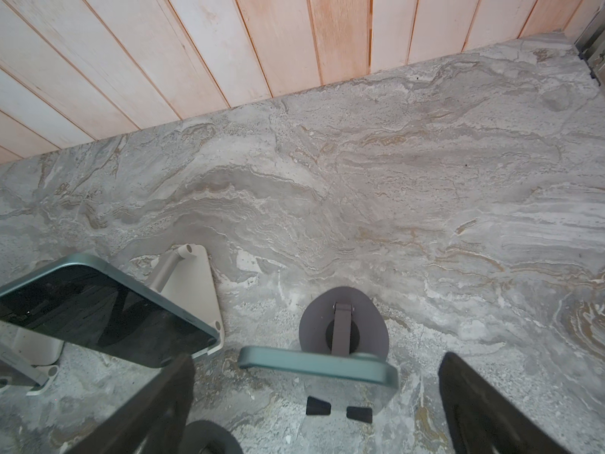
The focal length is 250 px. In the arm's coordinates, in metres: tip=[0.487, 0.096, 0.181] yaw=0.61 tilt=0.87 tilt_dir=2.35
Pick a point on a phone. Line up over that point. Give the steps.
Phone: pixel (284, 363)
Where the gripper would land: (317, 363)
Error right in the image ≈ -0.014 m
Error up in the image ≈ 0.000 m
Image right, in the arm's axes = (cos(yaw), sin(yaw)) = (cos(0.61), sin(0.61)) = (0.820, 0.573)
Image up, in the arm's axes = (-sin(yaw), cos(yaw)) = (-0.573, 0.820)
Move = error right × image right + error up × image up = -0.014 × (0.820, 0.573) + 0.000 × (-0.573, 0.820) = (-0.011, -0.008) m
New position = tip + move = (0.487, 0.096) + (-0.011, -0.008) = (0.476, 0.088) m
Length of the move = √((-0.011)² + (-0.008)²) = 0.014 m
Lined up before moving (within 0.02 m)? 0.014 < 0.02, so yes
